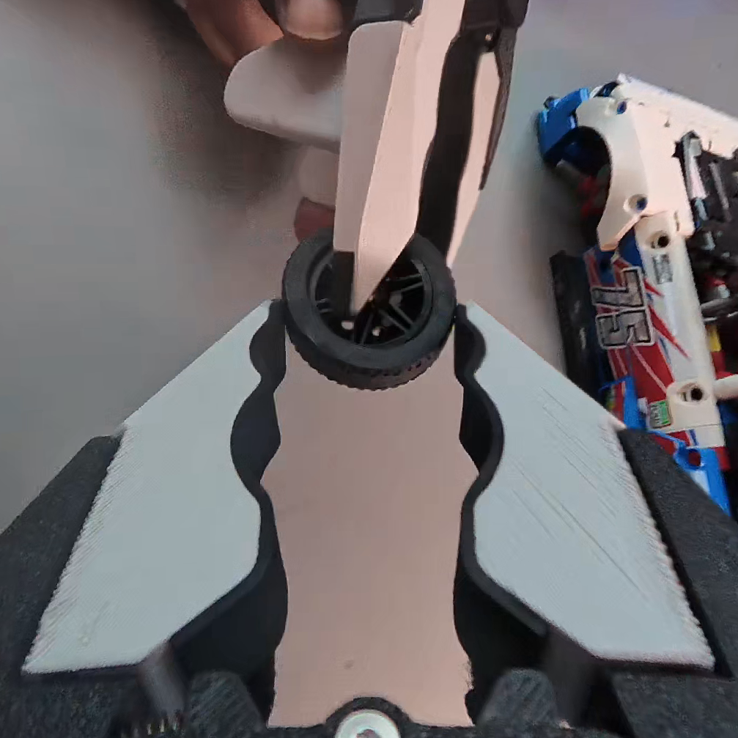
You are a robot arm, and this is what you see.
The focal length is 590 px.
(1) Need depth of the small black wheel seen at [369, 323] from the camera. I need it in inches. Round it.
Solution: Approximately 6 inches
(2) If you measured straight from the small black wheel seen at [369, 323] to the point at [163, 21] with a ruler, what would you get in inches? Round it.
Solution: Approximately 6 inches
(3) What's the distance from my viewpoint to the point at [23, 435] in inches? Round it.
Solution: Approximately 6 inches
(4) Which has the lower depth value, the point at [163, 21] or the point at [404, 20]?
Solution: The point at [404, 20]
